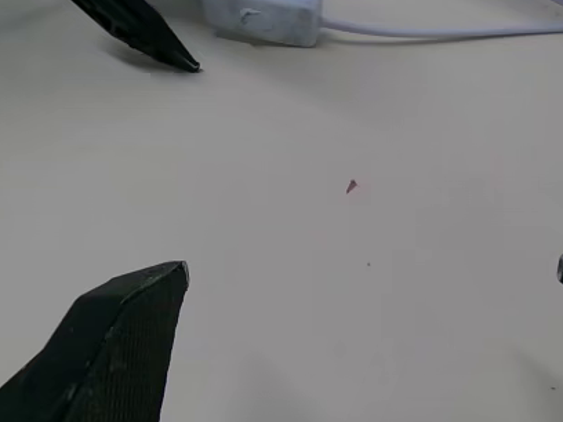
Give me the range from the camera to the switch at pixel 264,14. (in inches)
10.6 in
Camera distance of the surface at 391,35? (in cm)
27.1 cm
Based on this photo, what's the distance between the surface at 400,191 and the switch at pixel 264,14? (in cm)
12.2 cm
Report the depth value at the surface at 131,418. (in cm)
7.4 cm
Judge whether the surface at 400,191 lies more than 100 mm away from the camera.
yep
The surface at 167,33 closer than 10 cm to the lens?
nope
